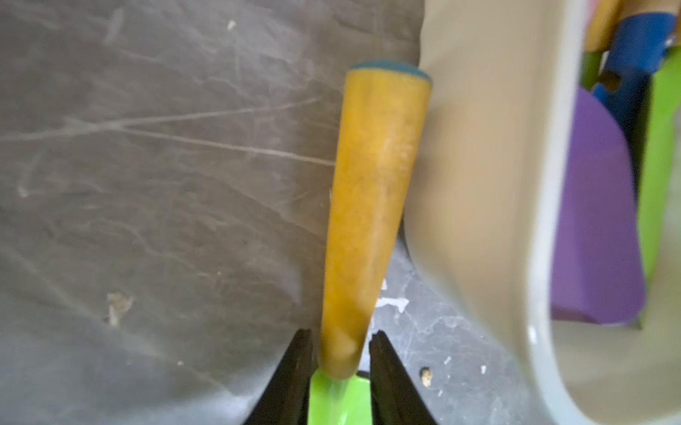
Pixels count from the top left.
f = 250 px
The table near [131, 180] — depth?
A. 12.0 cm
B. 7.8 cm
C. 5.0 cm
B
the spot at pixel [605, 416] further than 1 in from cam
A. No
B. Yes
B
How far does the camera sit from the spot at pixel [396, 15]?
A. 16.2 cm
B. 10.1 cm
B
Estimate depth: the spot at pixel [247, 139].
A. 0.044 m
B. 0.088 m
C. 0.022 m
B
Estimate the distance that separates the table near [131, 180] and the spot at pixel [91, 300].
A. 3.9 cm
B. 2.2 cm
A
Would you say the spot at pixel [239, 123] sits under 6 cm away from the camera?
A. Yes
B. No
B
